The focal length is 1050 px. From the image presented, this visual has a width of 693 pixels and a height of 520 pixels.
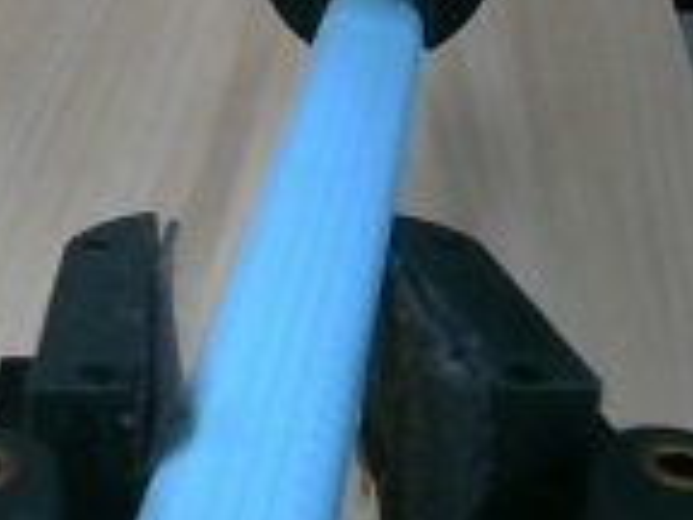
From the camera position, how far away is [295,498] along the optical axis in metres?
0.07

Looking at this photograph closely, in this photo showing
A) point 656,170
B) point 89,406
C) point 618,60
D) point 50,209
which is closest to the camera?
point 89,406

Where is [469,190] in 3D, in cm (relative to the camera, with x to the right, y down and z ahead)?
(2.3, -1.3, 20.4)

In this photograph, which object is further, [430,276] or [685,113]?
[685,113]

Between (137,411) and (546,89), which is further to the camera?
(546,89)

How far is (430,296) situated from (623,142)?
0.15 m

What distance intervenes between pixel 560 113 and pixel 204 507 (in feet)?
0.56

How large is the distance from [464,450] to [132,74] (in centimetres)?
16.6

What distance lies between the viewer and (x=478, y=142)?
21.7 centimetres

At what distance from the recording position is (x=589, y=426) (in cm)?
7.5

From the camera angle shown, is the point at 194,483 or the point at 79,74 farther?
the point at 79,74

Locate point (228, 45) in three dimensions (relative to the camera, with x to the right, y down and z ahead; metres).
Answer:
(-0.027, -0.049, 0.235)

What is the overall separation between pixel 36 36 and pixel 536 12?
119mm

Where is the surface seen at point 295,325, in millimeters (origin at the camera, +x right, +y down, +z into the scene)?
(-4, 5, 82)

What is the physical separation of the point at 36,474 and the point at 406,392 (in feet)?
0.11

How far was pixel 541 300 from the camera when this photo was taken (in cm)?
18.4

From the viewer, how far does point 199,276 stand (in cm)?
18.0

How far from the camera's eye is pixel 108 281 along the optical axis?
84 millimetres

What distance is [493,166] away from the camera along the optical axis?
0.691 ft

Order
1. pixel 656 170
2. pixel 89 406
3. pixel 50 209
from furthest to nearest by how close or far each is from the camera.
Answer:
pixel 656 170, pixel 50 209, pixel 89 406

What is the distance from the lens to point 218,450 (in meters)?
0.07

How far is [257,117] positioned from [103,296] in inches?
5.44

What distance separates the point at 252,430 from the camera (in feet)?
0.24
